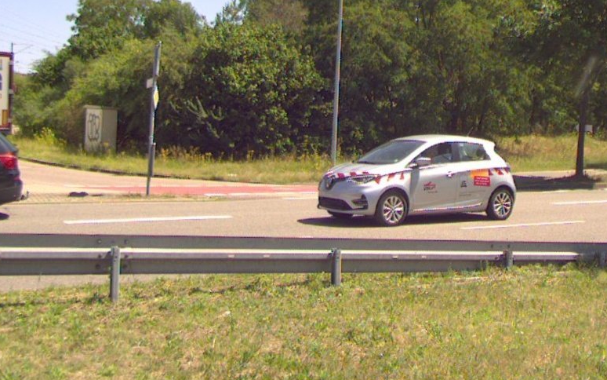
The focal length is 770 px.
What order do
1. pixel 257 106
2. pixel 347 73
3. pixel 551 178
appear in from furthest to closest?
pixel 347 73, pixel 257 106, pixel 551 178

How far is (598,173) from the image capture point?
1070 inches

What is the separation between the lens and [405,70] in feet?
113

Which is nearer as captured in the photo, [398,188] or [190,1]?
[398,188]

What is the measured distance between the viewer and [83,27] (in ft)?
165

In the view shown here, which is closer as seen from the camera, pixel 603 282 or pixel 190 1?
pixel 603 282

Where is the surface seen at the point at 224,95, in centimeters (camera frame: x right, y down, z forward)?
(-316, -366, 3092)

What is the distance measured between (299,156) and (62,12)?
1079 inches

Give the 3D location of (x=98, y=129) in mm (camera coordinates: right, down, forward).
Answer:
(-8983, -2587, 33946)

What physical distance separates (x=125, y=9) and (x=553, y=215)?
40.4m

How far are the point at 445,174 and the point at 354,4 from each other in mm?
18107

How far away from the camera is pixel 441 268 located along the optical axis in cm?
759

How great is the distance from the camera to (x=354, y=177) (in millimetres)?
13909

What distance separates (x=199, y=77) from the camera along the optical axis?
3136cm

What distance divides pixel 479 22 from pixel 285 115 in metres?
9.43

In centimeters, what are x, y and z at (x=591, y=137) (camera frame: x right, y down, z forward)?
(1655, -290, 4380)

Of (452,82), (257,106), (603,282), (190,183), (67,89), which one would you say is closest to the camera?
(603,282)

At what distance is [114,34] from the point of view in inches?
1785

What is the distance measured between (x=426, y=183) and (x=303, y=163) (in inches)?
553

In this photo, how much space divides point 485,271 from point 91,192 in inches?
462

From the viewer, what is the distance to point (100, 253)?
245 inches

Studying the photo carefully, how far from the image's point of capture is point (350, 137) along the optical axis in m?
33.3

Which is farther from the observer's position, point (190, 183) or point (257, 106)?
point (257, 106)
